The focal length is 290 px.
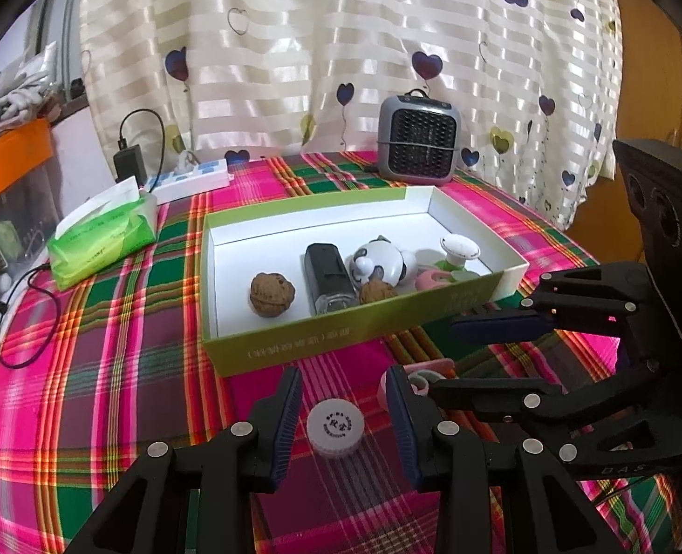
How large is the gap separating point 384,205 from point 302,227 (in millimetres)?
90

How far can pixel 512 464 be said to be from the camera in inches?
2.25

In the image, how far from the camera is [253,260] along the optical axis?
0.778ft

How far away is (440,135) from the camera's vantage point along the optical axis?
1.157 ft

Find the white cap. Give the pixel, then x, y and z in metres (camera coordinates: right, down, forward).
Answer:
(335, 430), at (-0.003, 0.068, 0.115)

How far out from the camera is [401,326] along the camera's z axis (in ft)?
0.596

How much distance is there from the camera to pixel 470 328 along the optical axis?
5.55 inches

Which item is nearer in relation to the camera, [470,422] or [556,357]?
[470,422]

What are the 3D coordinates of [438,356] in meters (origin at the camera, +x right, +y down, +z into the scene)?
(0.062, 0.050, 0.170)

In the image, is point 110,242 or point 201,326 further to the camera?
point 110,242

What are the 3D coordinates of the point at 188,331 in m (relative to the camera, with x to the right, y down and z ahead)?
(-0.106, 0.036, 0.177)

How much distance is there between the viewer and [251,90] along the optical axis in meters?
0.382

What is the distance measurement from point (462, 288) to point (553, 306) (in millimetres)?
67

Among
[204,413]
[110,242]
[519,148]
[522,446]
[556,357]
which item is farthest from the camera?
[519,148]

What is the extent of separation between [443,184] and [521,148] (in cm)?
43.4

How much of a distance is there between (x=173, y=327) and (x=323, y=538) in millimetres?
166

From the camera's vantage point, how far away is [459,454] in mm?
61

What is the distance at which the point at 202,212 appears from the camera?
0.315m
